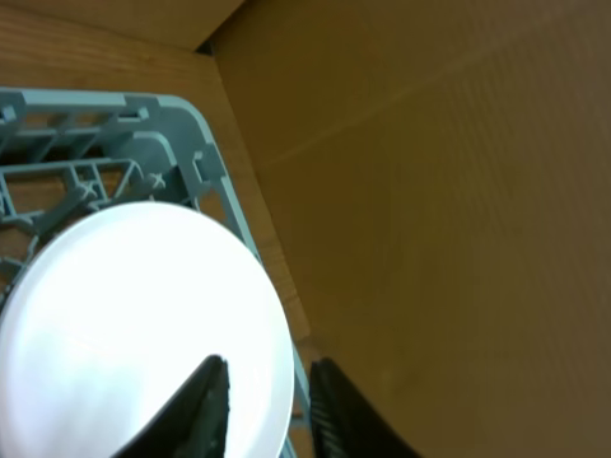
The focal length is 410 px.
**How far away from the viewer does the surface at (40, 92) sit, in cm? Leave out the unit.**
21.4

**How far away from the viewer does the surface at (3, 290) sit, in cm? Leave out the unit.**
25.6

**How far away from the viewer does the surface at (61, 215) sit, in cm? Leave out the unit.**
27.9

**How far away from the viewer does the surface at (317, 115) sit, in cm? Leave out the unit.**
43.1

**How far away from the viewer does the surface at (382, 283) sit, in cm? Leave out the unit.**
42.8

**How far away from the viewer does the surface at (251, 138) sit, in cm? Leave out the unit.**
48.2

